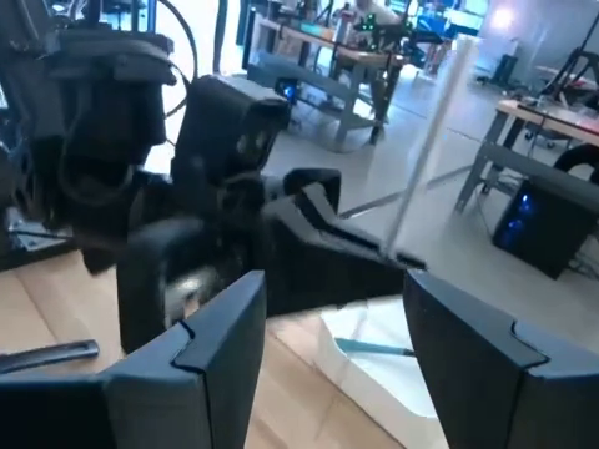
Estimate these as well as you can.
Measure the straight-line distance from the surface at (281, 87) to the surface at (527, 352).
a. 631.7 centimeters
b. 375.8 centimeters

b

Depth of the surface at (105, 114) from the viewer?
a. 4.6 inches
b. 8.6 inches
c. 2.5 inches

b

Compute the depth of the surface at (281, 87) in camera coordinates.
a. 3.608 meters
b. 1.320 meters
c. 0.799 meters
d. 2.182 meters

a

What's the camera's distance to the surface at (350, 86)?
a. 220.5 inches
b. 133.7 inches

b

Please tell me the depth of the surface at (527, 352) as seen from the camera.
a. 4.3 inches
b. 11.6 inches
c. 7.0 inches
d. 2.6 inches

d

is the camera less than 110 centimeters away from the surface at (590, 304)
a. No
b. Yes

a

